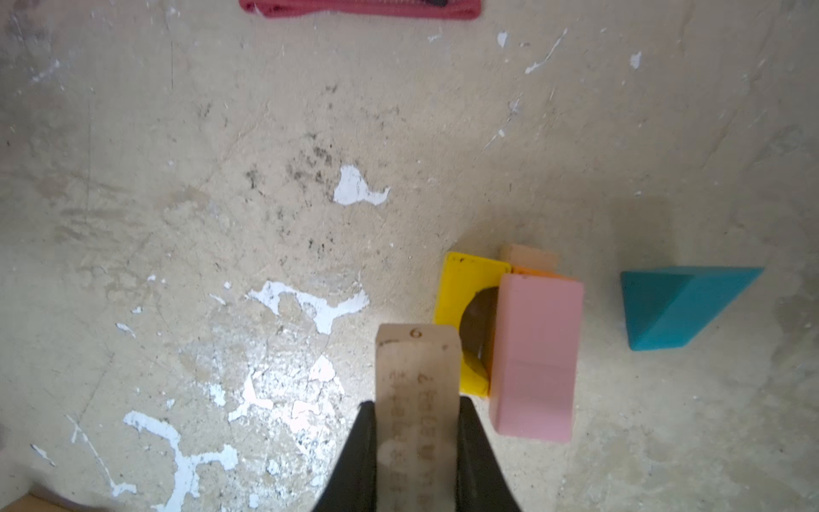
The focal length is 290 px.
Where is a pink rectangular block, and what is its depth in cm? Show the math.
Pixel: (538, 318)
Opposite edges: (528, 438), (542, 277)
Size in pixels = √((542 − 528)² + (438 − 277)²) = 162 px
Real size ≈ 5.9 cm
Distance from the camera = focal length × real size / size in pixels = 290 × 5.9 / 162 = 10.6 cm
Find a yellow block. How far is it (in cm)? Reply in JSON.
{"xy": [470, 274], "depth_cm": 13.0}
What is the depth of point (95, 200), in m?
0.17
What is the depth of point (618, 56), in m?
0.15
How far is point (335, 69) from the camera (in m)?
0.16
